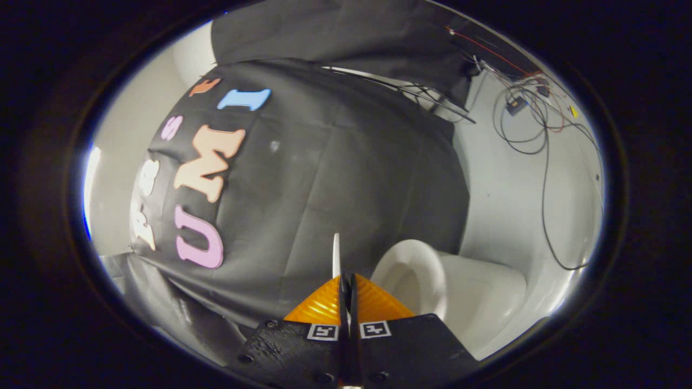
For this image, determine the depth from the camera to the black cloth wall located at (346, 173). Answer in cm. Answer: Somewhere near 51.7 cm.
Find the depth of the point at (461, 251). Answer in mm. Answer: It's about 489 mm away.
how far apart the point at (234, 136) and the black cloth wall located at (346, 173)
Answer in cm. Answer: Best guess: 49.0 cm.
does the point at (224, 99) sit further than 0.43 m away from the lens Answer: Yes
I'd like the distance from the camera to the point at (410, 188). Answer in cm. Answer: Looks like 52.2 cm.
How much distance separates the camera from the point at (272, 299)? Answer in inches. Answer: 20.0 in.
